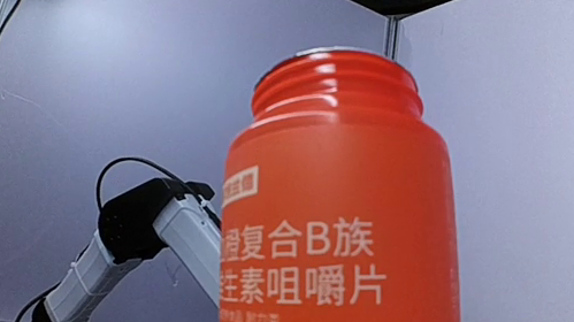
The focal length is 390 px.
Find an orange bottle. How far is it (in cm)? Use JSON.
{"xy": [342, 317], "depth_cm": 5.9}
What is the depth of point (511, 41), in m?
0.76
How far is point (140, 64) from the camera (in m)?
0.74
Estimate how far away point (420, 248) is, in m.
0.07
